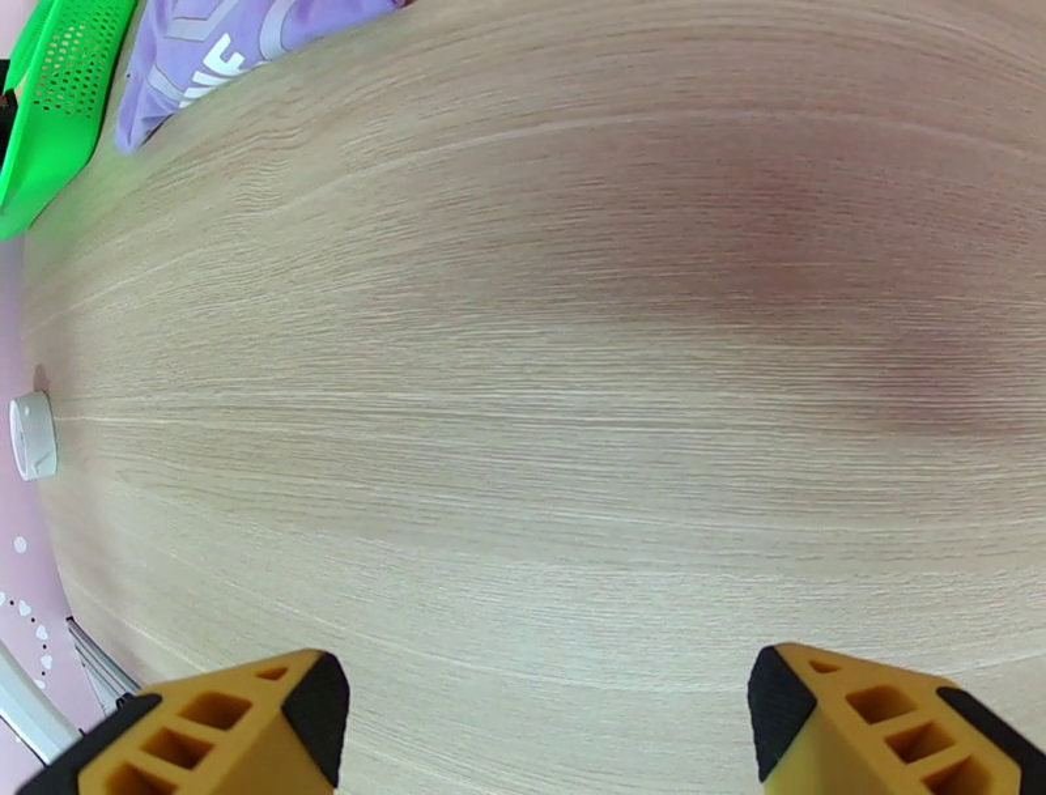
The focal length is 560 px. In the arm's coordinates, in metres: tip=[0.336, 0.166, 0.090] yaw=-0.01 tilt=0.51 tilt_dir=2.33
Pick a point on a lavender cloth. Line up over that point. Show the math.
Lavender cloth: at (194, 45)
Spot straight below the gripper: (644, 541)
Gap right in the picture ≈ -0.195 m
Gap up in the picture ≈ 0.214 m
Picture right, in the arm's axes = (cos(yaw), sin(yaw)) = (cos(-0.01), sin(-0.01)) = (1.000, -0.010)
Picture up, in the arm's axes = (-sin(yaw), cos(yaw)) = (0.010, 1.000)
Move = gap right × picture right + gap up × picture up = -0.195 × (1.000, -0.010) + 0.214 × (0.010, 1.000) = (-0.193, 0.216) m
Target = tip + move = (0.336, 0.166) + (-0.193, 0.216) = (0.143, 0.382) m
Length of the move = √((-0.193)² + 0.216²) = 0.290 m
Lined up already (within 0.02 m)? 0.290 ≥ 0.02, so no
